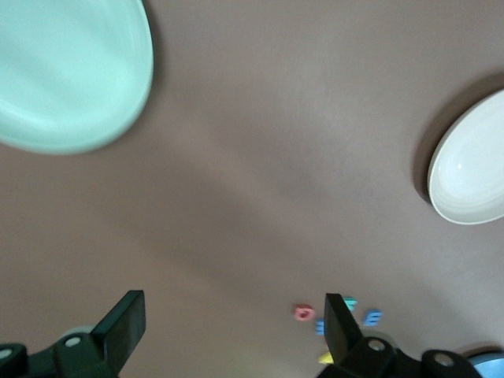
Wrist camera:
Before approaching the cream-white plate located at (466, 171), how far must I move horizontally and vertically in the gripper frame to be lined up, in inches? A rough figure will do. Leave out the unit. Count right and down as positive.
[12, -3]
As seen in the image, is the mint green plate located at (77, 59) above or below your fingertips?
above
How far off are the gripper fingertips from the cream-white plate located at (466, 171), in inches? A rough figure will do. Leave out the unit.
16
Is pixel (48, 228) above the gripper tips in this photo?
yes
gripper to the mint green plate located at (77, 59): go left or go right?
left
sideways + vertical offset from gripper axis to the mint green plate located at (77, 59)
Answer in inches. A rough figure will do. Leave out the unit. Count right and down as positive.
[-6, -7]
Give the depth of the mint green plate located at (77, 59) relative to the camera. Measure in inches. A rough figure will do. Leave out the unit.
11
